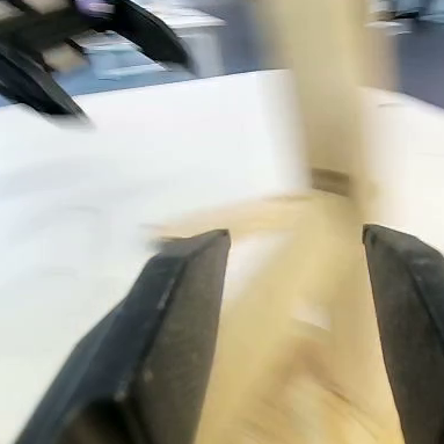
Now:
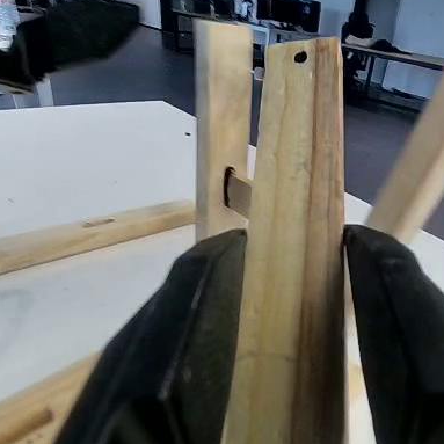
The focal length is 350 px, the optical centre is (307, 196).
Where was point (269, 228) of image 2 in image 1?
moved
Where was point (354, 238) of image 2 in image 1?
on the gripper
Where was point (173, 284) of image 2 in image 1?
on the gripper
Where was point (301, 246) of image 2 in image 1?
moved
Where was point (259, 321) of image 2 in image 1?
moved
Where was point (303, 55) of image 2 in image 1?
moved
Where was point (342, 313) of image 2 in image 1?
on the gripper
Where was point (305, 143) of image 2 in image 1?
moved
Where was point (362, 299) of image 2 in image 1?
on the gripper
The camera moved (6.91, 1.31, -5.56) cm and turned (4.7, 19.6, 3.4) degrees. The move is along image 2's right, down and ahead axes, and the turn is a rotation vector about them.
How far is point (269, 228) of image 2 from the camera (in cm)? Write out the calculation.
Match in image 1: it moved, so can't triangulate
Depth by eye ≈ 10.6 cm
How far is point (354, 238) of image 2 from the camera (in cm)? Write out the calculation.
Match in image 1: it moves with the camera, so can't triangulate
Depth by eye ≈ 9.6 cm
